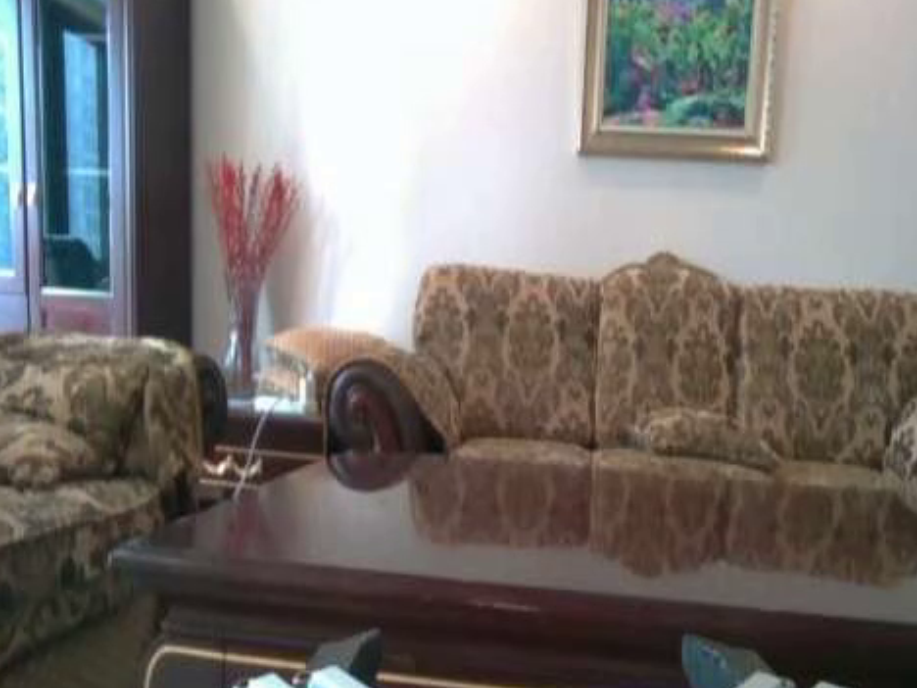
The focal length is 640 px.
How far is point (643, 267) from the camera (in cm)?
256.8
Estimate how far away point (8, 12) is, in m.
2.564
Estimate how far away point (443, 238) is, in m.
2.856
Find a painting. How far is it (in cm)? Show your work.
Position in the image: (682, 36)
Edge pixels: (586, 53), (773, 62)
Apparent size = √((773 - 586)² + (62 - 53)²) = 187 px
Real size ≈ 78.6 cm
Depth = focal length × real size / apparent size = 640 × 78.6 / 187 = 269.0 cm
